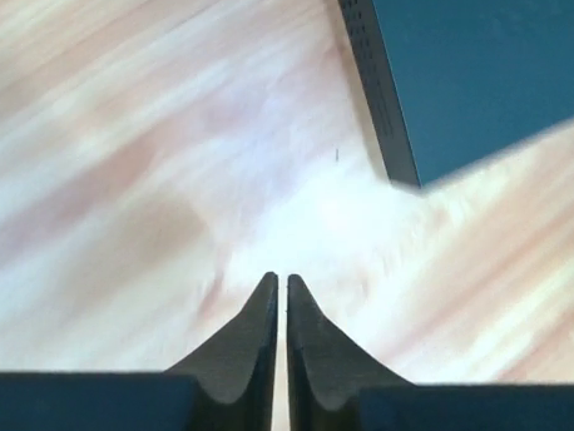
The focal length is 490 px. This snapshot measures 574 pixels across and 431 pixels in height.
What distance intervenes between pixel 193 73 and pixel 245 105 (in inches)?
0.86

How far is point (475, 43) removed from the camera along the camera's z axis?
180mm

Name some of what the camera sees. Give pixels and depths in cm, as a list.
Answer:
- switch [503, 31]: 18.3 cm

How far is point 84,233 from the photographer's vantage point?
0.571ft

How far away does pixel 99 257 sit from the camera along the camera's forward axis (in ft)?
0.58

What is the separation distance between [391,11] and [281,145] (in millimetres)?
62

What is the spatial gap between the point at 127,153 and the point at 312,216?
0.251 feet

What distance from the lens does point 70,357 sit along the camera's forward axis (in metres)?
0.18

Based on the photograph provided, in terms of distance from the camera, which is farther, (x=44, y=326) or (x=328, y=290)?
(x=328, y=290)

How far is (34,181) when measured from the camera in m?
0.17

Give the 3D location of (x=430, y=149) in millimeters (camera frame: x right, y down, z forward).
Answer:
(54, -25, 185)

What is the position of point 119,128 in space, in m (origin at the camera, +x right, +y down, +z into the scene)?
(-0.058, -0.030, 0.170)

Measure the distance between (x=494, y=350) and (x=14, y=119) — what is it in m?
0.24

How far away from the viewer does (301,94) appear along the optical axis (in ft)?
0.62

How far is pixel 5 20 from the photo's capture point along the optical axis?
15.2 cm

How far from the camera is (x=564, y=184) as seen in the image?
0.794ft

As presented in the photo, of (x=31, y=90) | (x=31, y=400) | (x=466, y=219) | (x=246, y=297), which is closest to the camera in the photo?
(x=31, y=400)

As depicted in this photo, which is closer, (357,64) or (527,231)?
(357,64)
